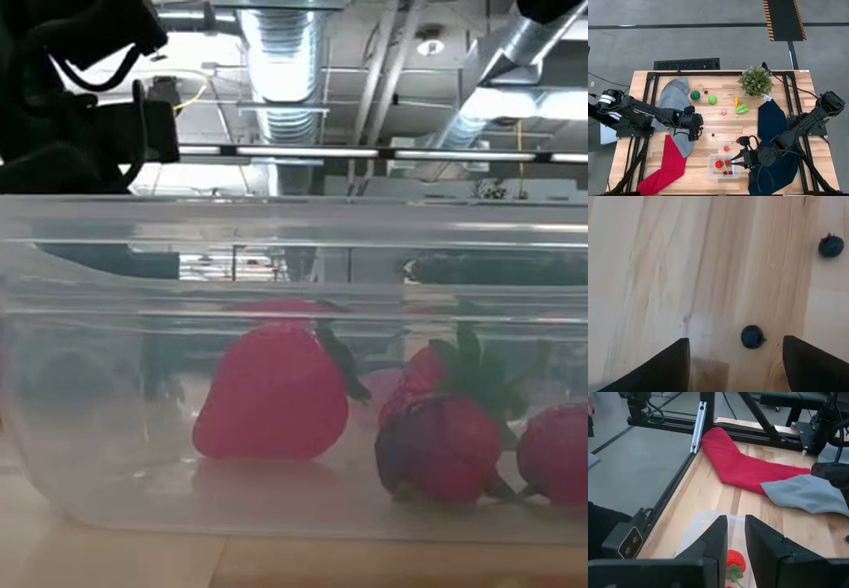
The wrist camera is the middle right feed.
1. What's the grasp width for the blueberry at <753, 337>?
roughly 0.6 inches
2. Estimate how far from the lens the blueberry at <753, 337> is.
Close to 6.1 inches.
